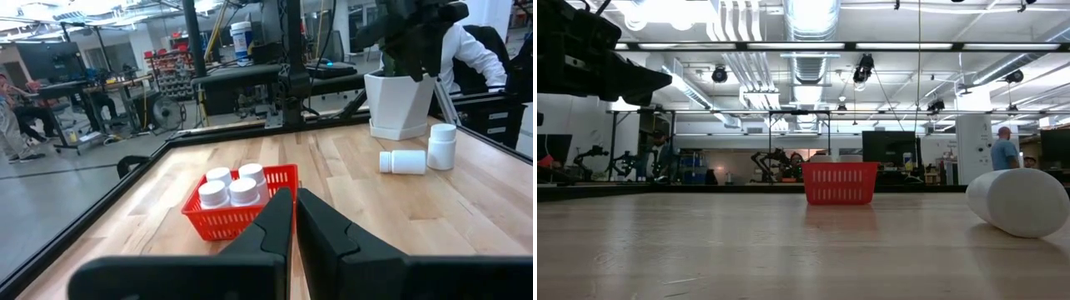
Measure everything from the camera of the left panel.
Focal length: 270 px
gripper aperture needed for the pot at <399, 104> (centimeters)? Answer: 12.0cm
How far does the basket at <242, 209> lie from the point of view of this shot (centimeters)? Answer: 32.4cm
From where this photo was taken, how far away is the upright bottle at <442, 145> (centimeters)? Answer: 43.3cm
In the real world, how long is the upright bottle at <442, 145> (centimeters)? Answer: 7.6cm
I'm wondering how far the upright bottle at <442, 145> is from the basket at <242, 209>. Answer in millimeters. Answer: 339mm
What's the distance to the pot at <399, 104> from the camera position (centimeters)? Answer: 55.0cm
